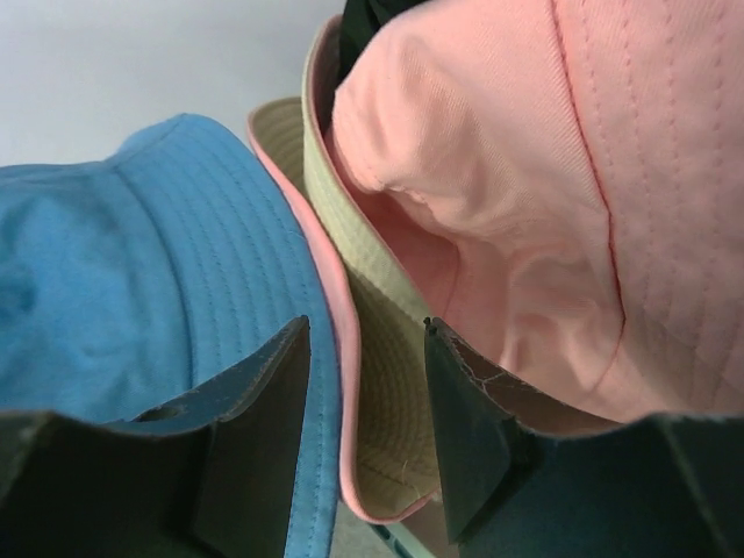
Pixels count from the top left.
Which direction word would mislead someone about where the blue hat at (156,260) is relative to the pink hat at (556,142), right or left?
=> Right
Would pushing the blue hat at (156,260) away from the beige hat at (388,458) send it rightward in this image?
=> No
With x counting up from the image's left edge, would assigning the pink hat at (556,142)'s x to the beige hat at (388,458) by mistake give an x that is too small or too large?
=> Too large
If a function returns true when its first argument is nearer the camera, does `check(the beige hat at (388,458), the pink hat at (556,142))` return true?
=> No
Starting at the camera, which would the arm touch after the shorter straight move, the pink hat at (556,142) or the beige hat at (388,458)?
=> The pink hat
